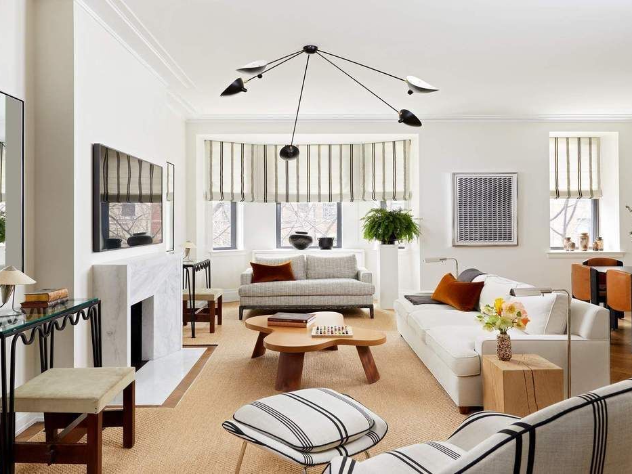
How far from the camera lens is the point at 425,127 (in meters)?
6.66

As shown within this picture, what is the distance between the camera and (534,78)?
5.03 m

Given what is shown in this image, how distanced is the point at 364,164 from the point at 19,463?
20.5ft

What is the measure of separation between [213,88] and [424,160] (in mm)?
3166

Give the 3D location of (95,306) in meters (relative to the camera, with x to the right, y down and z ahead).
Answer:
(-1.38, 0.44, 2.86)

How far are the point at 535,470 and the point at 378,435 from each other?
47.6 inches

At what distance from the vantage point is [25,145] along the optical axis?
2837mm

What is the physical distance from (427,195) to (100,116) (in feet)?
15.4

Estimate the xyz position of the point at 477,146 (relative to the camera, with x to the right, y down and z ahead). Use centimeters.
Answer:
(235, -131, 670)

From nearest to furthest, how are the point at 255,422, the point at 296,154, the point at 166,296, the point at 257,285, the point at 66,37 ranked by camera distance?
the point at 255,422
the point at 66,37
the point at 166,296
the point at 296,154
the point at 257,285

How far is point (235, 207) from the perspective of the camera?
7.67 meters

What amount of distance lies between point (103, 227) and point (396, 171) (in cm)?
507

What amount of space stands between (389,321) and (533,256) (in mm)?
2530

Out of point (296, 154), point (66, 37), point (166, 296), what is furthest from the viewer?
point (296, 154)

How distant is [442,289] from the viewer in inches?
184

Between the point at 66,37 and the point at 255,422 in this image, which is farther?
the point at 66,37

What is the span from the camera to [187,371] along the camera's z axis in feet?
12.7

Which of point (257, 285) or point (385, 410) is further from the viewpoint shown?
point (257, 285)

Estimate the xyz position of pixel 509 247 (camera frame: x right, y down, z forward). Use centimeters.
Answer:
(281, 15, 674)

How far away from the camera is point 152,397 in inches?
129

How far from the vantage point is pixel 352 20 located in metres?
3.58

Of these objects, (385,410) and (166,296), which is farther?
(166,296)

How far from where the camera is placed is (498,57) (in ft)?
14.4
